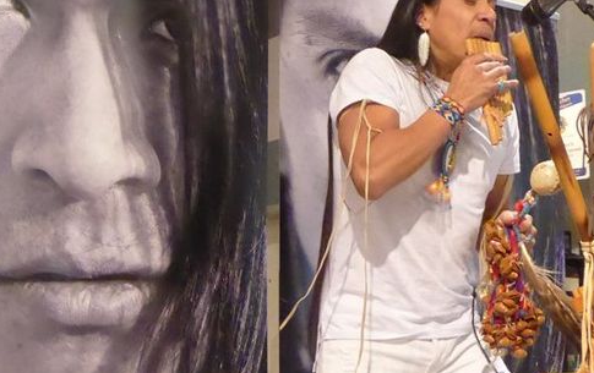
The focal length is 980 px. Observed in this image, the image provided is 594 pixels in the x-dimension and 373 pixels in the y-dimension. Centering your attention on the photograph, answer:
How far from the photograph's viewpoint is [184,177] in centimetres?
239

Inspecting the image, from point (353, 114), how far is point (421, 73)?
0.28 metres

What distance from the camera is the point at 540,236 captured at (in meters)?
3.28

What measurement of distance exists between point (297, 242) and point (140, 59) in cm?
65

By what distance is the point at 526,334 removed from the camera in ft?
7.07

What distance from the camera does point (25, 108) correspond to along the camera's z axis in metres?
2.18

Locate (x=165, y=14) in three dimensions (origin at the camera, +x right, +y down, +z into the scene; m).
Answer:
(-0.32, -0.43, 2.42)

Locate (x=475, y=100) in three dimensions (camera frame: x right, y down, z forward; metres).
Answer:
(0.37, -0.18, 2.02)

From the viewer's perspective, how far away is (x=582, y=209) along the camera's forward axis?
2.09 metres

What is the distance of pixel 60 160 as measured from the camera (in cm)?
221

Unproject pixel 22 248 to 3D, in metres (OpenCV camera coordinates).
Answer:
(-0.60, 0.14, 2.14)

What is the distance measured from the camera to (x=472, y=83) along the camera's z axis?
2028mm

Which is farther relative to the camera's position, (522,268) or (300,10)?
(300,10)

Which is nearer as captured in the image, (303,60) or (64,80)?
(64,80)

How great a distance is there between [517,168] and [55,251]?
1.10 meters

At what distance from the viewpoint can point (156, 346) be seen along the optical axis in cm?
230

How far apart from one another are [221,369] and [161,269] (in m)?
0.30

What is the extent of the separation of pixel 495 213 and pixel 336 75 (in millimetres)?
687

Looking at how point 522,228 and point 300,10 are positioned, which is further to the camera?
point 300,10

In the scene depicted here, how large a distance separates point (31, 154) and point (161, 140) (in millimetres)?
325

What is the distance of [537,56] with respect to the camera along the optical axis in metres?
3.32
